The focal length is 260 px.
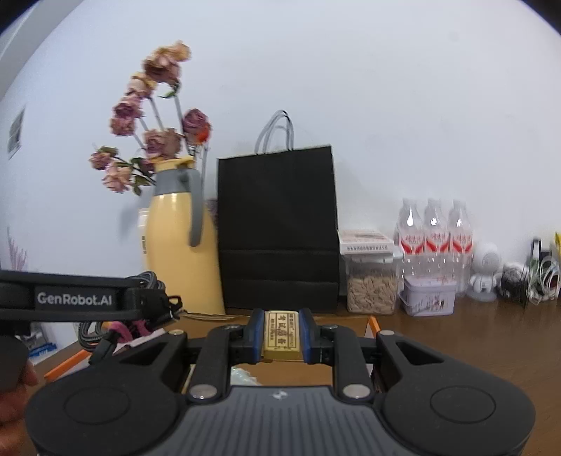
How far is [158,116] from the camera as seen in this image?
25.46 inches

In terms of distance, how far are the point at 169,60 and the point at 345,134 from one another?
408mm

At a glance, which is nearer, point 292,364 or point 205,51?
point 292,364

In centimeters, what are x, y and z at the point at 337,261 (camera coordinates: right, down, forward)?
(10.7, 1.6, 48.7)

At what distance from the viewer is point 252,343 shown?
9.2 centimetres

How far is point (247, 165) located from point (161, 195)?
188mm

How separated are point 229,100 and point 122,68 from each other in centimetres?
54.7

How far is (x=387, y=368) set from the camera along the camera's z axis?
7.2cm

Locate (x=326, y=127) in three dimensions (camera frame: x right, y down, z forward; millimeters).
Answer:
(106, -295, 553)

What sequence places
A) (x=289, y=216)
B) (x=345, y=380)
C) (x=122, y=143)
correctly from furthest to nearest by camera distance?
(x=122, y=143) → (x=289, y=216) → (x=345, y=380)

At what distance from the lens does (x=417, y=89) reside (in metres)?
0.47

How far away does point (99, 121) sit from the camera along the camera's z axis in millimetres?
716

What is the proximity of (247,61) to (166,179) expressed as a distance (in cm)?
42.7

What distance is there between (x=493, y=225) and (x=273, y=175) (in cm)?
54.8

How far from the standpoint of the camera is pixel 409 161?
52.0cm

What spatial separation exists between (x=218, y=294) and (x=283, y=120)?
0.43m

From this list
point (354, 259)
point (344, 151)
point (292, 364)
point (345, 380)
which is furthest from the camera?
point (344, 151)

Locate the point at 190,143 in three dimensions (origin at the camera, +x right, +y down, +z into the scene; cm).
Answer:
(-17.9, -21.7, 46.2)

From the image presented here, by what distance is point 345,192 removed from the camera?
1.879 ft

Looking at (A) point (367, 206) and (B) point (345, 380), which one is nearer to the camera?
(B) point (345, 380)

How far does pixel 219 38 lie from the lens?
559 millimetres

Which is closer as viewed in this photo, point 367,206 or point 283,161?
point 283,161

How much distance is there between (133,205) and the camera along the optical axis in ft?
2.39
